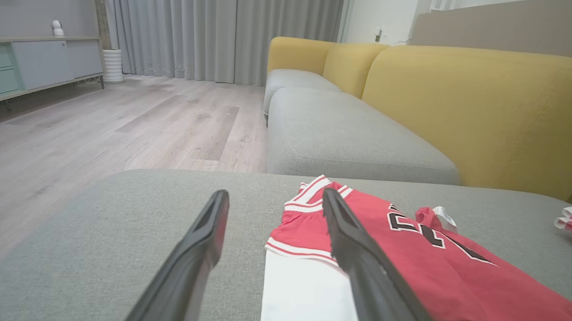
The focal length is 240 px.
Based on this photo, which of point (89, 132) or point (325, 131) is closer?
point (325, 131)

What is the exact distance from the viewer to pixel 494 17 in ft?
3.633

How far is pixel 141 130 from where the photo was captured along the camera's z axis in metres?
1.580

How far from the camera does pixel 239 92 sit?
122.38 inches

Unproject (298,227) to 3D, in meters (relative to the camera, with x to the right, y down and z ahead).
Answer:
(0.017, 0.090, 0.322)

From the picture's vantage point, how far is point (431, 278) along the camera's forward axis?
22.8 cm

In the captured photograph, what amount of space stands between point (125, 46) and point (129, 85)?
101.9cm

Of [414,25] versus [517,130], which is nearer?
[517,130]

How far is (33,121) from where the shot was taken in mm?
1510

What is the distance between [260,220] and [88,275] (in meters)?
0.207

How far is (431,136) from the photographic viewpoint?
0.966 meters

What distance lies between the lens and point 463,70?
2.859 feet

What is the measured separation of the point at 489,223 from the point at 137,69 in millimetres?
4257

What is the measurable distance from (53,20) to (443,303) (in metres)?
3.413

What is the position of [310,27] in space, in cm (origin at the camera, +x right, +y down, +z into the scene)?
(34.4, -185.0, 348.3)

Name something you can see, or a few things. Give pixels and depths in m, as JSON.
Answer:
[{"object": "yellow backrest", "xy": [477, 110], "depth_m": 0.779}]

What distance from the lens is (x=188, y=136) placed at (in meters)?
1.586

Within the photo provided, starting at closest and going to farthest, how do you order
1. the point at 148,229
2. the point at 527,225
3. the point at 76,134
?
1. the point at 148,229
2. the point at 527,225
3. the point at 76,134
